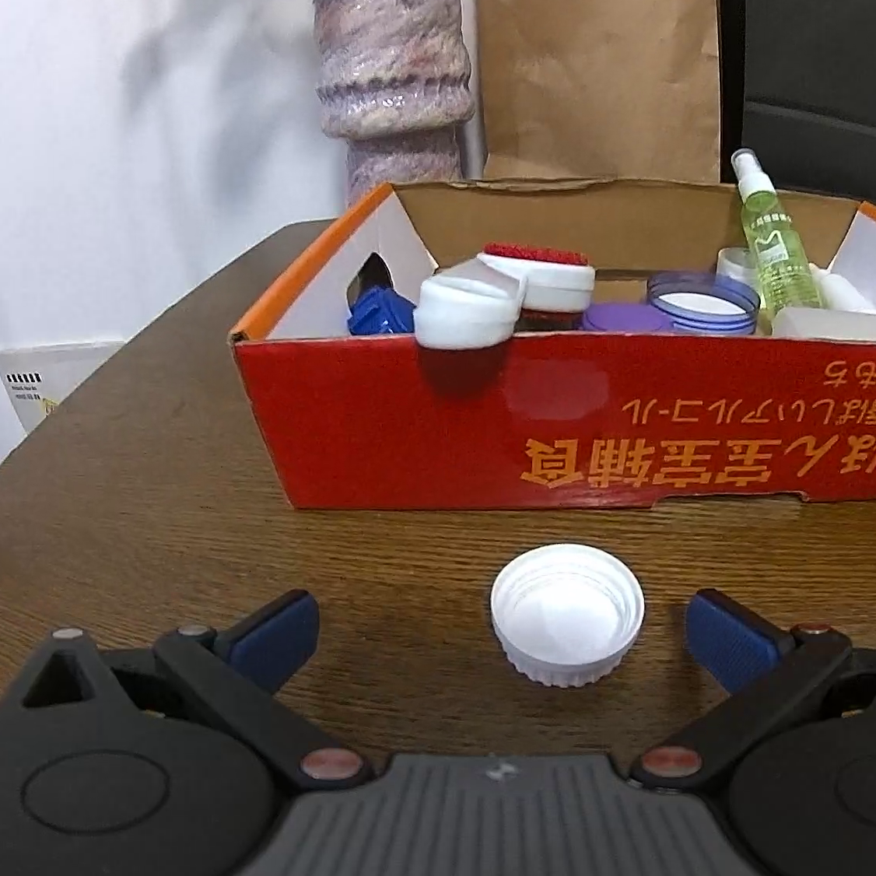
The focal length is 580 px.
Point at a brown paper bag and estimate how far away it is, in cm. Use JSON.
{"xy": [600, 39], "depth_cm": 38.1}
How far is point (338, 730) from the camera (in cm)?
13.8
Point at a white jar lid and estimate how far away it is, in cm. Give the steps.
Position in the image: (565, 604)
Endpoints: (492, 615), (642, 615)
Size in pixels = 642 - 492 = 150 px
Real size ≈ 4.0 cm
Distance = focal length × real size / size in pixels = 580 × 4.0 / 150 = 15.5 cm
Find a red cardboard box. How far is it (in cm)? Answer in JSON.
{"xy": [544, 418], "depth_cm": 17.3}
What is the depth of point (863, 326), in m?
0.226
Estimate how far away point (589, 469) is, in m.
0.187
